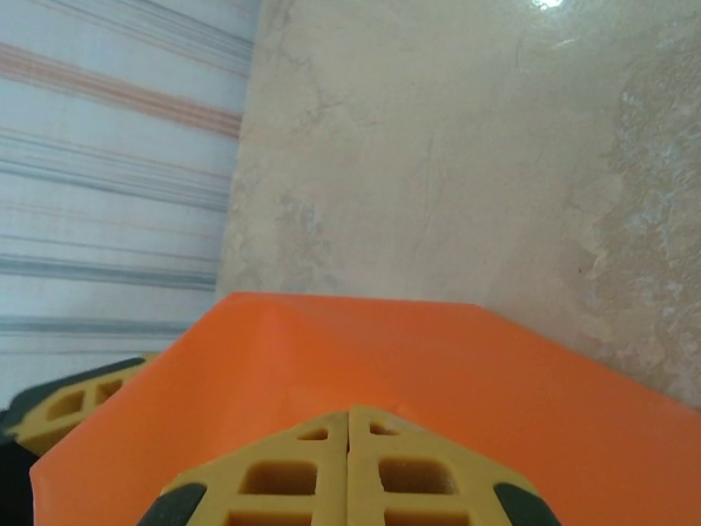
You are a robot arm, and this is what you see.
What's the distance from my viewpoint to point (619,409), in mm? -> 161 mm
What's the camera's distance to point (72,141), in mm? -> 543 mm
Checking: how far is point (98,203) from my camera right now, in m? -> 0.570 m
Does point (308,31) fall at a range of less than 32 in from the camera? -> yes
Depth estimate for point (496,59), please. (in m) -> 0.276 m
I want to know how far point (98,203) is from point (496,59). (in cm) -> 49.9 cm
